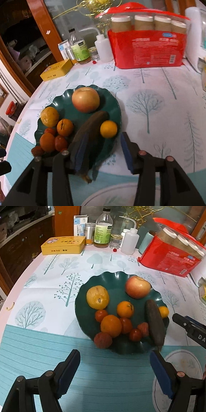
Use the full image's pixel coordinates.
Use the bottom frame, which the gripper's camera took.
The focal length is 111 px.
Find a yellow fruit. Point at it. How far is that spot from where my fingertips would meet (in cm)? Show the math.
Where the fingertips would meet: pixel (113, 351), depth: about 13.1 cm
Yellow fruit: pixel (97, 297), depth: about 23.4 cm
Forward = object depth - fingertip depth = 23.4 - 13.1 = 10.3 cm
Right of the fingertips: about -3.4 cm
Down from the fingertips: about -8.8 cm
Total distance = sqrt(forward^2 + right^2 + down^2) = sqrt(10.3^2 + (-3.4)^2 + (-8.8)^2) = 14.0 cm
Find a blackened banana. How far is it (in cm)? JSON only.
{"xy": [155, 324], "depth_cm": 22.4}
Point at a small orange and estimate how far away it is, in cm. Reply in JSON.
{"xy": [164, 312], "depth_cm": 26.9}
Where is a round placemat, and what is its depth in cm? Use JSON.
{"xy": [183, 362], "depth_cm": 25.5}
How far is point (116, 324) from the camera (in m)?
0.218
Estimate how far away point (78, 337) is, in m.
0.234
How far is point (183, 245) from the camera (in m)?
0.283
